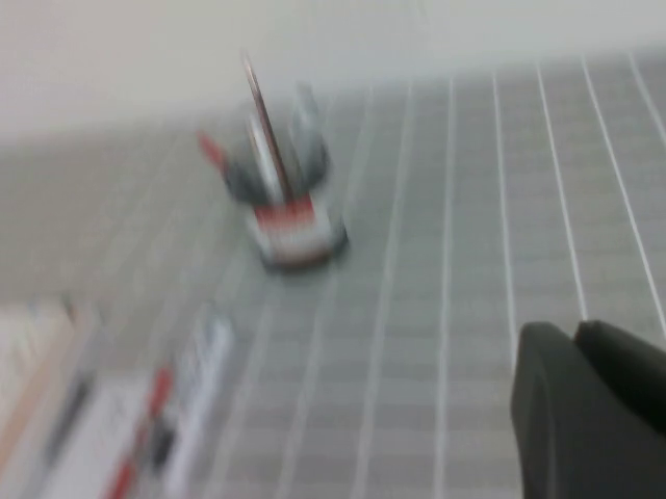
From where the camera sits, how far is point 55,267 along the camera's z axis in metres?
0.64

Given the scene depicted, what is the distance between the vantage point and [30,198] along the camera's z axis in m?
0.76

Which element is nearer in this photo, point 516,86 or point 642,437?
point 642,437

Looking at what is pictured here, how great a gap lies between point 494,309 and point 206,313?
0.763 feet

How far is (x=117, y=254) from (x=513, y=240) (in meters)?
0.38

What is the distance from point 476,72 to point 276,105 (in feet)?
0.79

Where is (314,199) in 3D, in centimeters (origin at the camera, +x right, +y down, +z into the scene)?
(-0.8, -4.5, 49.3)

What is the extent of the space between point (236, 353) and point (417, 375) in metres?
0.14

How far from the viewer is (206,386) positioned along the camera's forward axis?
17.98 inches

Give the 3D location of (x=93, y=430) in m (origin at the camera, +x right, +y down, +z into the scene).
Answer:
(-0.166, 0.126, 0.455)

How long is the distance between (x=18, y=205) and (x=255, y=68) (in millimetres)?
327

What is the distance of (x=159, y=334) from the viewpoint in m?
0.52

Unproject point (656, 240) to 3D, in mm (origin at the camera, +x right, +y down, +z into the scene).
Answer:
(247, -12, 472)

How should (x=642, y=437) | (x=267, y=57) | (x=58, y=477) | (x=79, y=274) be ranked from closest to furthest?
(x=642, y=437) → (x=58, y=477) → (x=79, y=274) → (x=267, y=57)

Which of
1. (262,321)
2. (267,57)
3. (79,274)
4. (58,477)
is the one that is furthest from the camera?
(267,57)

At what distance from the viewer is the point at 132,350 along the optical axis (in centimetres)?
51.7

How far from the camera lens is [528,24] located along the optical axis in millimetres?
676

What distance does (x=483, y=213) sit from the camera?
54.2 cm

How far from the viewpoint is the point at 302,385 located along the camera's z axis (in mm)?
448

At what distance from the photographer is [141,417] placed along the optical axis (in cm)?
45.2

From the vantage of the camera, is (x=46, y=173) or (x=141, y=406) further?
(x=46, y=173)

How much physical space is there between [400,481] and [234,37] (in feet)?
1.79

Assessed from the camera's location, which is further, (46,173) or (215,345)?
(46,173)
